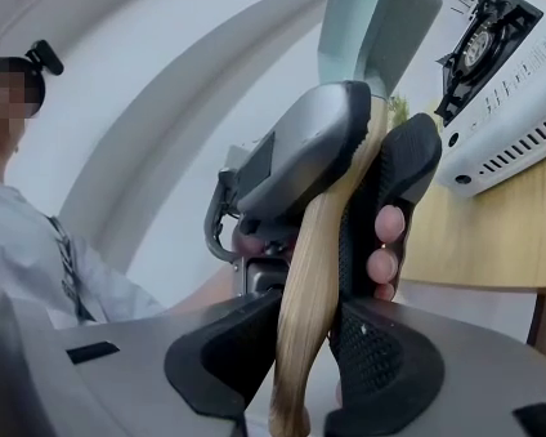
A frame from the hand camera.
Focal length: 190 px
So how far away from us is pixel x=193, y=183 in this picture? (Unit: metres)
0.496
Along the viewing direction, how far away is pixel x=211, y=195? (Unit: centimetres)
48.3
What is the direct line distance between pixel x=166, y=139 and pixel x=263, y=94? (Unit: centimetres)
33.0
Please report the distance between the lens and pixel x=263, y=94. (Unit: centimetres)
54.6
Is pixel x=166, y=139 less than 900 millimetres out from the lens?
Yes
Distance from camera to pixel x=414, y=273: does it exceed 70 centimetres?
No
